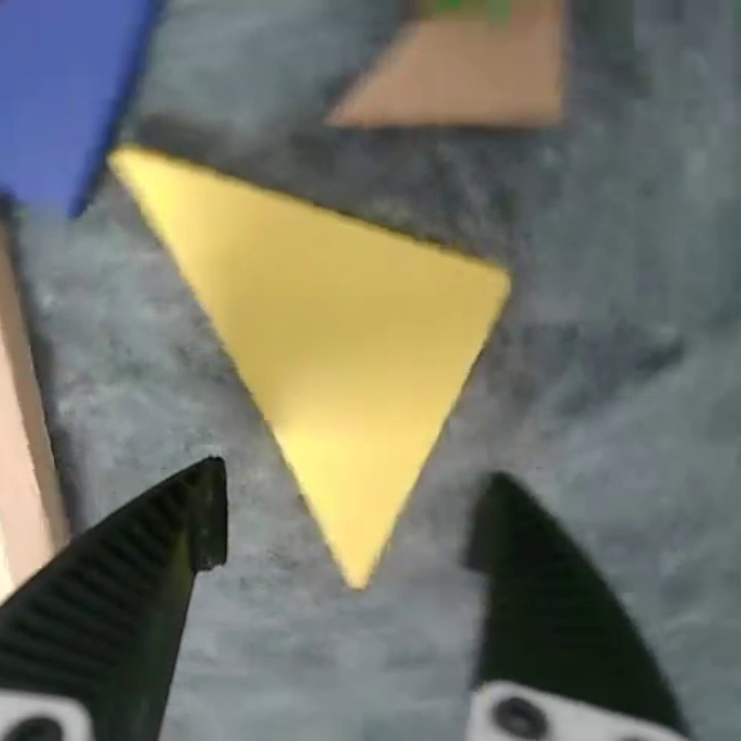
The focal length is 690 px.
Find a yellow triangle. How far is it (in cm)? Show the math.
Pixel: (343, 338)
Edge pixels: (238, 368), (448, 250)
Span in the image = √((448 - 238)² + (368 - 250)²) = 241 px
True span ≈ 4.2 cm
Depth = focal length · true span / span in the image = 690 · 4.2 / 241 = 12.0 cm
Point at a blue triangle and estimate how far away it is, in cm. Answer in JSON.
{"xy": [0, 87], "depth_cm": 10.9}
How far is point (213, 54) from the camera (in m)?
0.114
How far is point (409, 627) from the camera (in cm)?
15.5
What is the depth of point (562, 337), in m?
0.129
